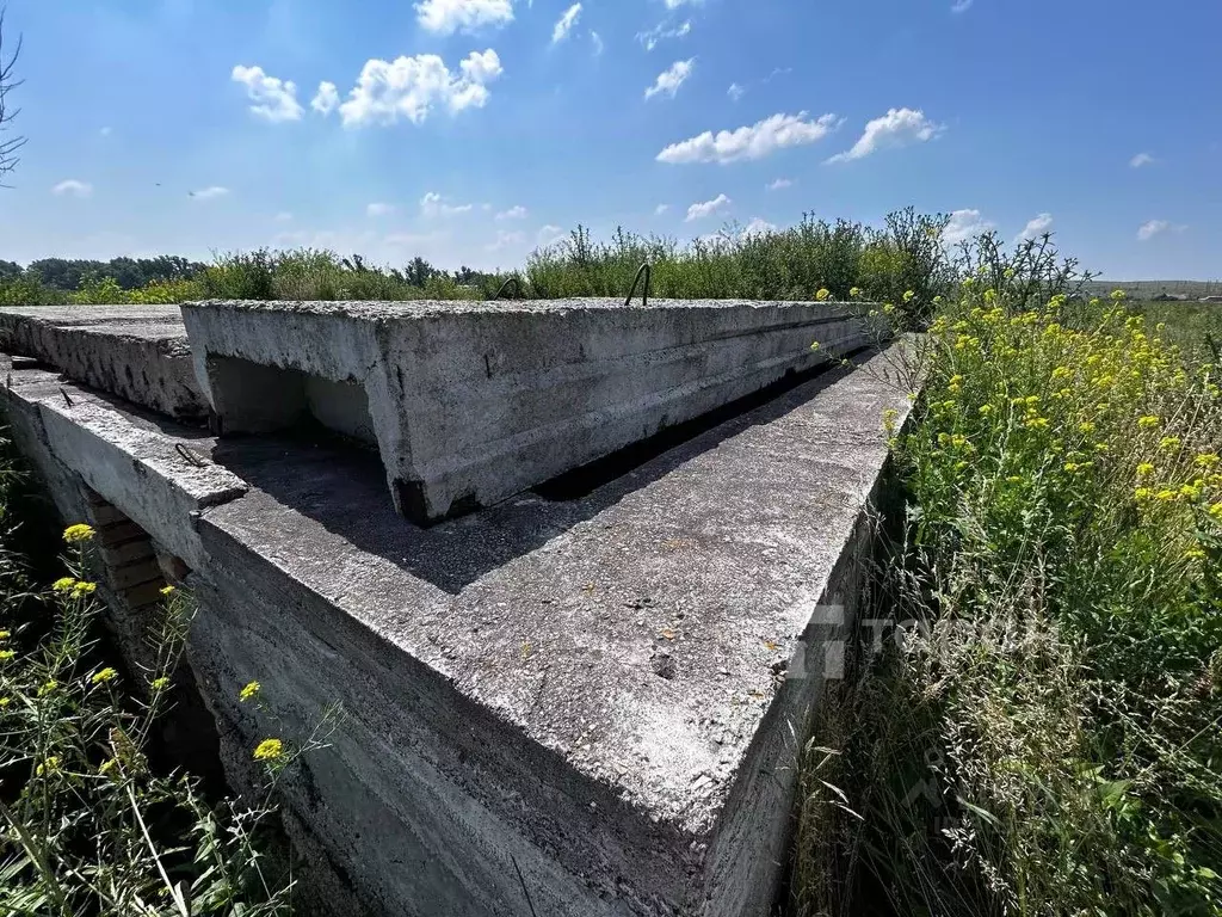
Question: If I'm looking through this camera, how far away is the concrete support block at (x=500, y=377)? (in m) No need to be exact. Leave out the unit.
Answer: 3.0

